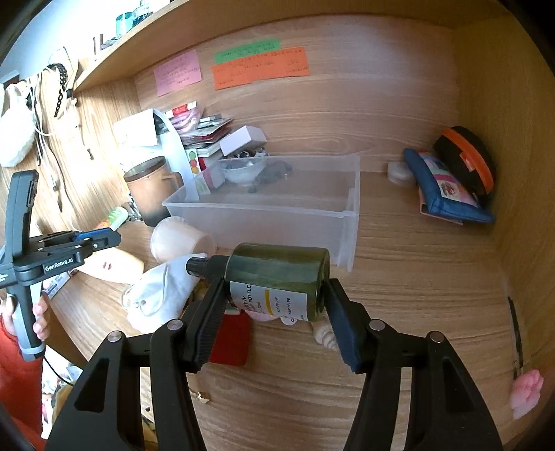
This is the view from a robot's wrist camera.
The surface at (x=210, y=367) appears at a camera distance of 16 centimeters.
The surface at (x=448, y=159) appears at a camera distance of 26 centimeters.
The surface at (x=196, y=309) appears at a camera distance of 9 centimeters.
The surface at (x=416, y=338) appears at a camera distance of 7 centimeters.
The surface at (x=321, y=308) appears at a camera distance of 11 centimeters.
The surface at (x=376, y=246) appears at a camera distance of 26 centimeters.
The surface at (x=356, y=360) lies at roughly 6 centimeters from the camera.
